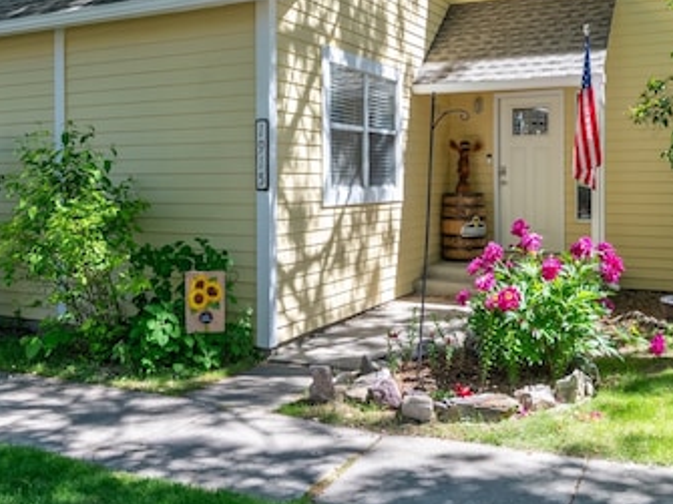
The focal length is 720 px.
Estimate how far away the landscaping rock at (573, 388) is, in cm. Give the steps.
Edge pixels: (553, 387), (594, 387)
Actual size ≈ 27.1 cm
Size in the image = 594 - 553 = 41 px
Depth = focal length * actual size / size in the image = 720 * 27.1 / 41 = 475.9 cm
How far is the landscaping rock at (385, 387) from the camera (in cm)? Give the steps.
Edge pixels: (386, 369), (386, 407)
Actual size ≈ 25.6 cm
Size in the image = 407 - 369 = 38 px
Depth = focal length * actual size / size in the image = 720 * 25.6 / 38 = 485.1 cm
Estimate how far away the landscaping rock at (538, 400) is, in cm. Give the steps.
Edge pixels: (516, 399), (553, 393)
Actual size ≈ 24.8 cm
Size in the image = sqrt((553 - 516)^2 + (399 - 393)^2) = 37 px
Depth = focal length * actual size / size in the image = 720 * 24.8 / 37 = 482.6 cm
